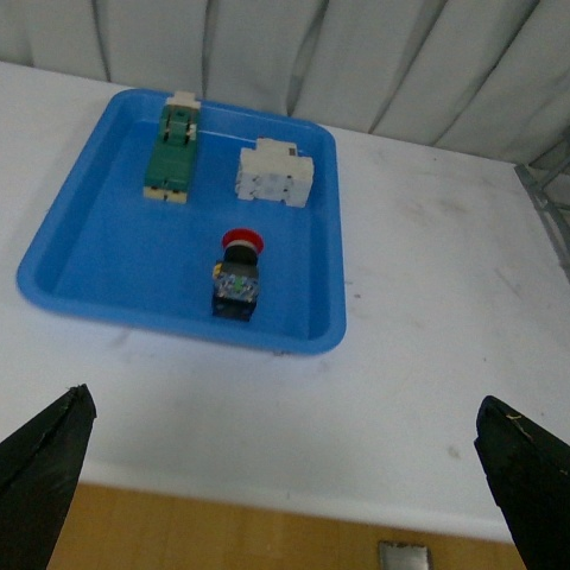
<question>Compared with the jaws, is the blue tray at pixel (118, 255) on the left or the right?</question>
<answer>left</answer>
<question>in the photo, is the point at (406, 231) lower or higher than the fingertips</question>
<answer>higher</answer>
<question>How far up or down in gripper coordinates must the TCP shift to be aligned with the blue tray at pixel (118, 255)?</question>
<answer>down: 0.116 meters</answer>
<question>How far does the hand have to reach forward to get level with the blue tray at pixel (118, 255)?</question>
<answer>roughly 0.308 meters</answer>
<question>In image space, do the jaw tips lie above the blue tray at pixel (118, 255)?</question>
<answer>no</answer>
